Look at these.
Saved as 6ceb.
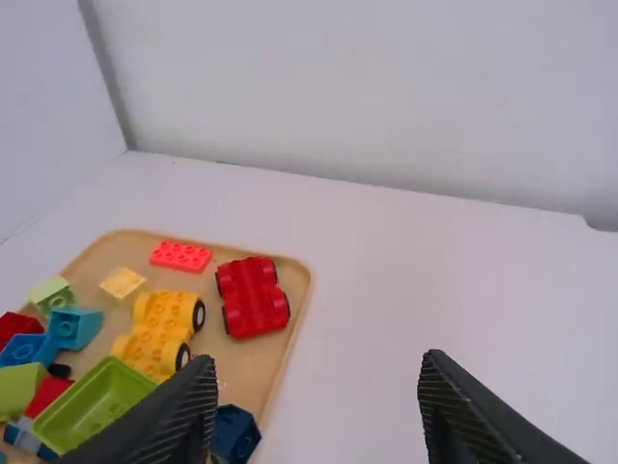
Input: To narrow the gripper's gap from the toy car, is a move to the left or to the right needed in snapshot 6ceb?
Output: Left
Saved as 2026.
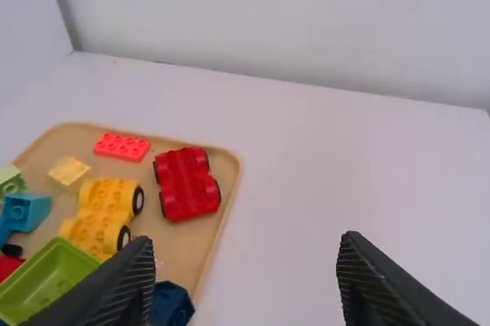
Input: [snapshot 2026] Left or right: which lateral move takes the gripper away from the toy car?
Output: Right
